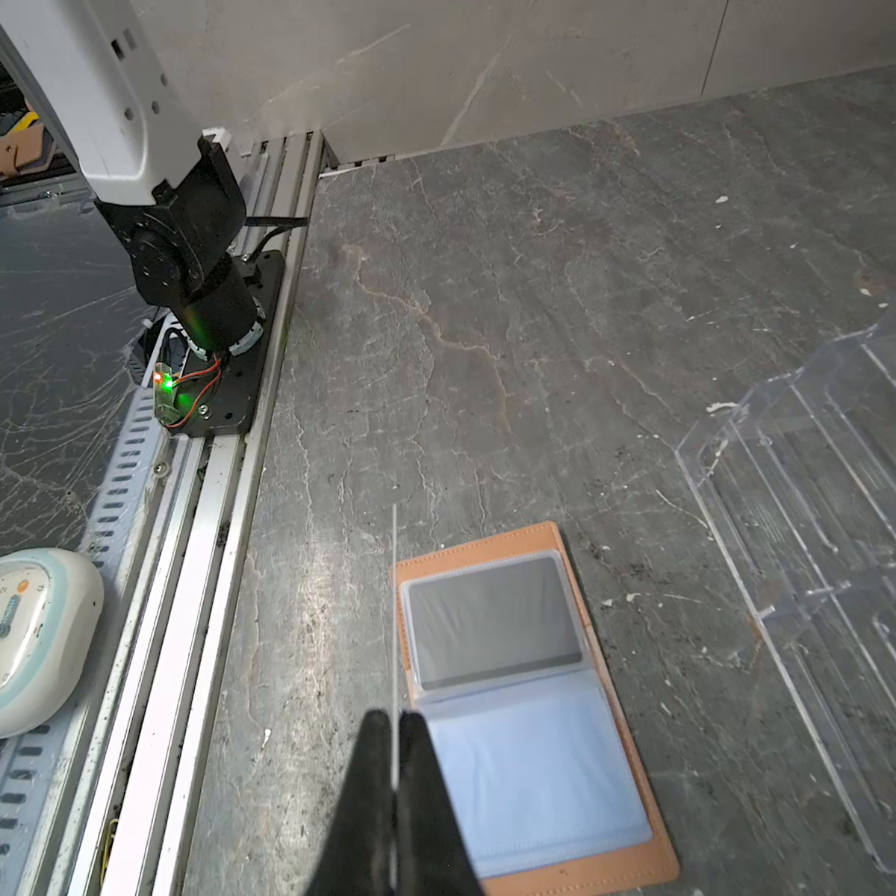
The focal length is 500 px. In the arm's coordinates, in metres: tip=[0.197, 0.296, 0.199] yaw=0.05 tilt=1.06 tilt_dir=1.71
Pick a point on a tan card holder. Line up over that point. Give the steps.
Tan card holder: pixel (636, 866)
Where the gripper would land: (389, 733)
Gap right in the picture ≈ 0.079 m
Gap up in the picture ≈ -0.033 m
Picture right, in the arm's axes = (cos(yaw), sin(yaw)) = (cos(0.05), sin(0.05)) = (0.999, 0.050)
Picture up, in the arm's axes = (-sin(yaw), cos(yaw)) = (-0.050, 0.999)
Move = gap right × picture right + gap up × picture up = 0.079 × (0.999, 0.050) + (-0.033) × (-0.050, 0.999) = (0.081, -0.029) m
New position = tip + move = (0.197, 0.296) + (0.081, -0.029) = (0.278, 0.267) m
Distance to move = √(0.081² + (-0.029)²) = 0.086 m
Lined up already (within 0.02 m)? 0.086 ≥ 0.02, so no
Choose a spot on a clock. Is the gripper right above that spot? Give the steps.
Clock: pixel (9, 645)
Where the gripper would land: (389, 733)
Gap right in the picture ≈ -0.254 m
Gap up in the picture ≈ 0.064 m
Picture right, in the arm's axes = (cos(yaw), sin(yaw)) = (cos(0.05), sin(0.05)) = (0.999, 0.050)
Picture up, in the arm's axes = (-sin(yaw), cos(yaw)) = (-0.050, 0.999)
Move = gap right × picture right + gap up × picture up = -0.254 × (0.999, 0.050) + 0.064 × (-0.050, 0.999) = (-0.257, 0.051) m
New position = tip + move = (0.197, 0.296) + (-0.257, 0.051) = (-0.060, 0.347) m
Distance to move = √((-0.257)² + 0.051²) = 0.262 m
Lined up (within 0.02 m)? 0.262 ≥ 0.02, so no
